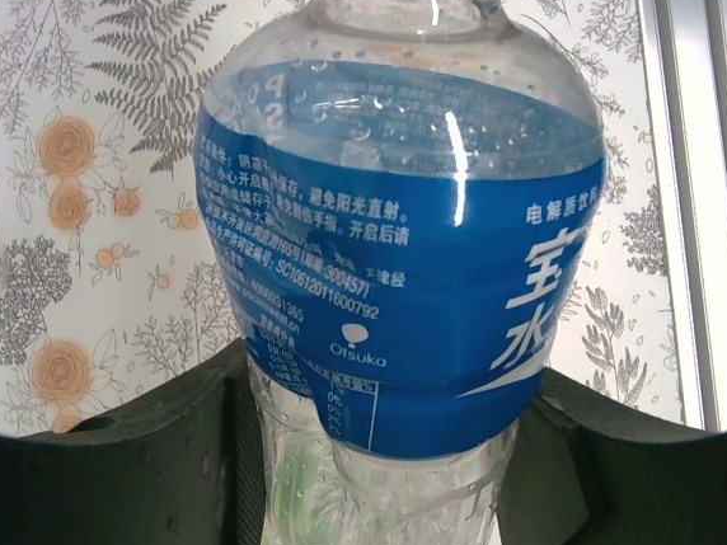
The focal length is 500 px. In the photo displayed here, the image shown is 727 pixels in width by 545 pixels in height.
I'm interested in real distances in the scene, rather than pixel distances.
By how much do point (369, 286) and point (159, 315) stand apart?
29.0 cm

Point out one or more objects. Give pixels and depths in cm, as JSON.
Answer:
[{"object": "blue label", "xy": [398, 257], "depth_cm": 5.7}]

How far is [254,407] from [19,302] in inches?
11.51

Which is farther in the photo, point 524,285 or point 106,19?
point 106,19

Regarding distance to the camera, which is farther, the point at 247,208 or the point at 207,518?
the point at 207,518

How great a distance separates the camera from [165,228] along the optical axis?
0.320m

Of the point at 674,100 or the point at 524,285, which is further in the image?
the point at 674,100

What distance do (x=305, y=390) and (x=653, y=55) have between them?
0.328 metres

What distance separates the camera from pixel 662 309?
0.288 m

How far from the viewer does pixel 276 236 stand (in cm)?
6.2

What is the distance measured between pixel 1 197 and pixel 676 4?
0.449 m

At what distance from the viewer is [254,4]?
1.058 ft

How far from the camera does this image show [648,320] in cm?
28.8

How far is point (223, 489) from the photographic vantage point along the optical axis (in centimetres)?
9.2

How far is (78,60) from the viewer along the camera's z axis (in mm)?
332

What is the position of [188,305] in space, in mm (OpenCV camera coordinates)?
(-110, 21, 315)

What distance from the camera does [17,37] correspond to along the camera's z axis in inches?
13.29

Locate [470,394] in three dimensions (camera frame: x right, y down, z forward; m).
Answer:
(0.015, 0.017, 0.068)
